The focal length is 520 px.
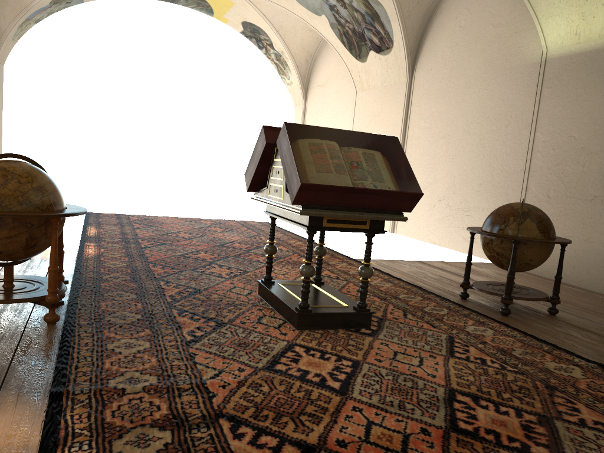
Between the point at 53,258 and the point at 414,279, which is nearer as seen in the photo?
the point at 53,258

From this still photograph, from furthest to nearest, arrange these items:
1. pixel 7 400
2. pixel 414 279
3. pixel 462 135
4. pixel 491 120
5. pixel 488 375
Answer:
pixel 462 135 > pixel 491 120 > pixel 414 279 > pixel 488 375 > pixel 7 400

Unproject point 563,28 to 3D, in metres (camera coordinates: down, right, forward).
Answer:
(-3.74, 4.69, 9.40)

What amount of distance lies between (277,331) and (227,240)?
548 centimetres

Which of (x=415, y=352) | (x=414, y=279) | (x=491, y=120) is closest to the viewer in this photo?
(x=415, y=352)

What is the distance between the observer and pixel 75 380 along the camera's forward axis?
3464 mm

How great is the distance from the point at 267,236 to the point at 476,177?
15.8ft

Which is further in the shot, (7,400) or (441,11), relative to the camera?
(441,11)

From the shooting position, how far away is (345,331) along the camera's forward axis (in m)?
5.09

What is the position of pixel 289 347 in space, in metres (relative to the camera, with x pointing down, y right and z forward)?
(0.95, -0.11, 4.49)

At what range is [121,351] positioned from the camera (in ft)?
13.3

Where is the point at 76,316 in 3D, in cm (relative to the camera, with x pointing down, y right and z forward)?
(72, -205, 476)

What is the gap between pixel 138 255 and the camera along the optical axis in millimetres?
7849

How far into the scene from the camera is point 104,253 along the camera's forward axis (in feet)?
25.4

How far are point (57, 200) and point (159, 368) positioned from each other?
1.90 meters

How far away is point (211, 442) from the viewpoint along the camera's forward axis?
2861mm

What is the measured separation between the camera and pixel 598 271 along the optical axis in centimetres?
864

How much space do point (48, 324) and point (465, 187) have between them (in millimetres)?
9706

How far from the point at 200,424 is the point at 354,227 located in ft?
8.39

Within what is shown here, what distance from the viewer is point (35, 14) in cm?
1791

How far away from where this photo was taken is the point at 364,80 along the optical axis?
1639 centimetres

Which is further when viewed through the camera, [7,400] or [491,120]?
[491,120]

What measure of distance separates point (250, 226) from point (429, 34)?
22.3 feet
